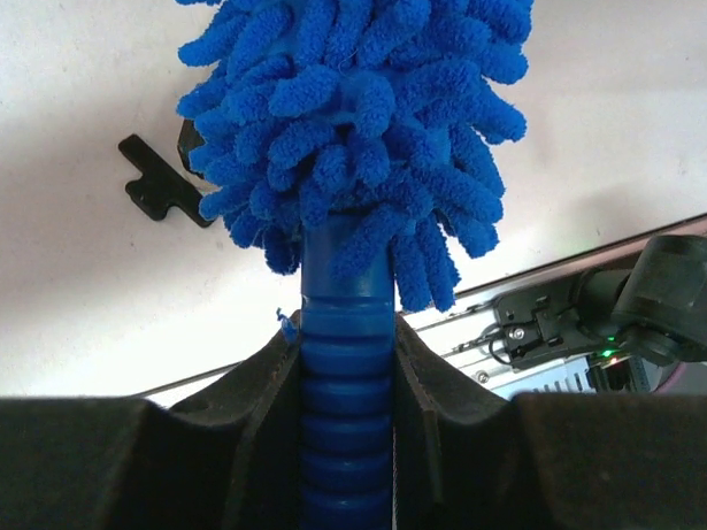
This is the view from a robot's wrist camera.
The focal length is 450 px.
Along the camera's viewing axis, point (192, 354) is 387mm out.
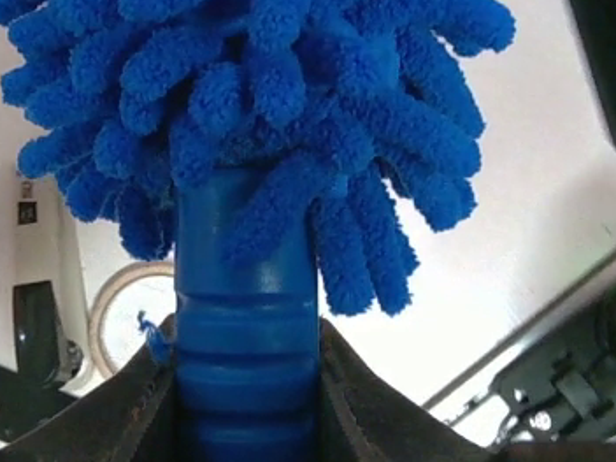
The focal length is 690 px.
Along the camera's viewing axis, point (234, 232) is 106mm out.
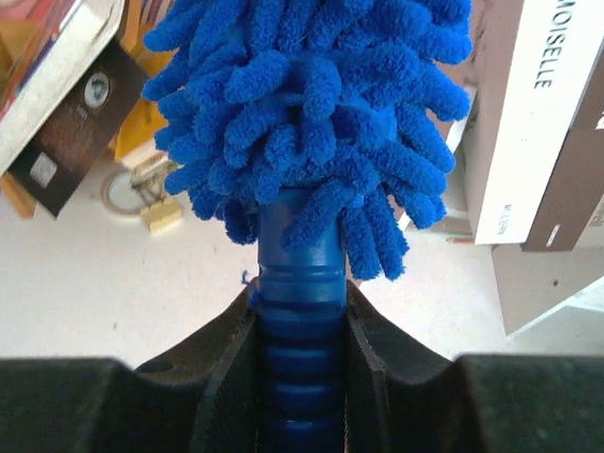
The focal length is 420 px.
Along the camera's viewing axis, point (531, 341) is 612mm out.
